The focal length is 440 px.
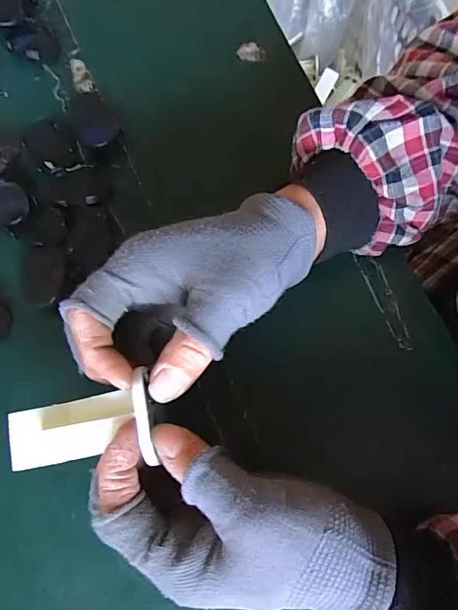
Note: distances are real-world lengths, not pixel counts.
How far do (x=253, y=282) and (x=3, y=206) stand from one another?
0.195 m

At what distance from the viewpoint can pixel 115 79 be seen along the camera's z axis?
1.157ft

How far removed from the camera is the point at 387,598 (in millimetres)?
172

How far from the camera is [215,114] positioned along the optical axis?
33.8 cm

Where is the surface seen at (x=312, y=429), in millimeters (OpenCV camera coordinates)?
(62, 93, 322)

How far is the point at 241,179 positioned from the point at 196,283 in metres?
0.131

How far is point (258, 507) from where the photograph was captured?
167 mm

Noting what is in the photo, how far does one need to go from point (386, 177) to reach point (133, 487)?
20.3cm

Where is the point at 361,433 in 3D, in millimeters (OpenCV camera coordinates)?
(96, 94, 315)

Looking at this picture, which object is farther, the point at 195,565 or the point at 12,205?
the point at 12,205

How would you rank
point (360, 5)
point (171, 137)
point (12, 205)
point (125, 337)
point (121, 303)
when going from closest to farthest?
1. point (121, 303)
2. point (125, 337)
3. point (12, 205)
4. point (171, 137)
5. point (360, 5)

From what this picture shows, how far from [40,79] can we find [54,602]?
35.8cm

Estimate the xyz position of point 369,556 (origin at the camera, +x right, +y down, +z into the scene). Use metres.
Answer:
(0.059, 0.105, 0.178)

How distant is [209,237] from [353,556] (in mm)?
153

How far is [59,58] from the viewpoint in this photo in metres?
0.353

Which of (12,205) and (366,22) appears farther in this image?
(366,22)

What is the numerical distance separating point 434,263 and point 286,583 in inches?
11.39

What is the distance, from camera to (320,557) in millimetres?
168

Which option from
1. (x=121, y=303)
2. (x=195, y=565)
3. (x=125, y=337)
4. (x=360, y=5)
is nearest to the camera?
(x=195, y=565)

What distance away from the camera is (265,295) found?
21.2 centimetres

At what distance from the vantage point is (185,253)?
213 mm

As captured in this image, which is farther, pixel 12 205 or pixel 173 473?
pixel 12 205

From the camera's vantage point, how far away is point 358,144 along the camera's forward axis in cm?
24.4
